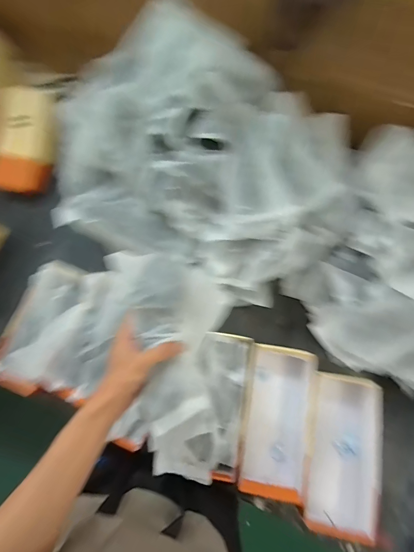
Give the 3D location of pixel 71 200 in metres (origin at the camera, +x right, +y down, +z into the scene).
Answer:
(-0.313, -0.174, 0.728)

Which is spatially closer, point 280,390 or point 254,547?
point 280,390

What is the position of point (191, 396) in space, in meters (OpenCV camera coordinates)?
(-0.020, 0.157, 0.408)

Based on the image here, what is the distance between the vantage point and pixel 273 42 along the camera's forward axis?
26.70 inches

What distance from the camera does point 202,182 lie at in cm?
64.9

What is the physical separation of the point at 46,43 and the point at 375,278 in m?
1.44

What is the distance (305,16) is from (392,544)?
109.3 cm

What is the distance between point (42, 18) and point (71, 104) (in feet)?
2.37

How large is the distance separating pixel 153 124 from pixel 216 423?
2.048 feet

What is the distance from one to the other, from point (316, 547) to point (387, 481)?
2.482ft

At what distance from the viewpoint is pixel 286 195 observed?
2.124ft

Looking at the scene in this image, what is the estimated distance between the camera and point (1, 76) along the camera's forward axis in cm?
108.5

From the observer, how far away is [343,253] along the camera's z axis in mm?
745

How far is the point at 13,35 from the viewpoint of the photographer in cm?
107.0

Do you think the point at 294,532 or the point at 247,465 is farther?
the point at 294,532

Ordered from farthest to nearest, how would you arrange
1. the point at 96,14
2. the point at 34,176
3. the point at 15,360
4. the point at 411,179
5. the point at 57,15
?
the point at 96,14 → the point at 57,15 → the point at 34,176 → the point at 15,360 → the point at 411,179

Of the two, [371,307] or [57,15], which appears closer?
[371,307]

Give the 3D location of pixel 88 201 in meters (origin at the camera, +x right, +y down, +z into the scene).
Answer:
(-0.271, -0.169, 0.719)

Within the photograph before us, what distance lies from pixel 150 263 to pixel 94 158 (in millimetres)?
501

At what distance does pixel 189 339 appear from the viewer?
441mm

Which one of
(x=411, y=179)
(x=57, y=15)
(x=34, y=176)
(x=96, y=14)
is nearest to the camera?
(x=411, y=179)

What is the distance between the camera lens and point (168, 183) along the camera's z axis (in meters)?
0.72

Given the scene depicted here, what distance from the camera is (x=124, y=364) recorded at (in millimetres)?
406
